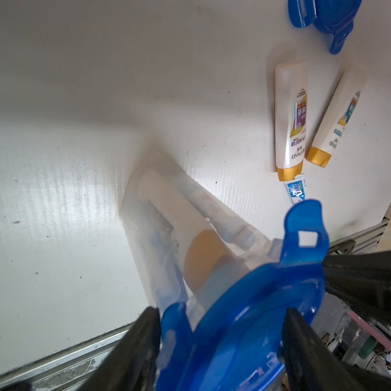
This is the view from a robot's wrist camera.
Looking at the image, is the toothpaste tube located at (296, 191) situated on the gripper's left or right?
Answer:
Right.
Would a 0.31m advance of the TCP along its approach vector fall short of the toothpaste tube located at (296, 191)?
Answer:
No.
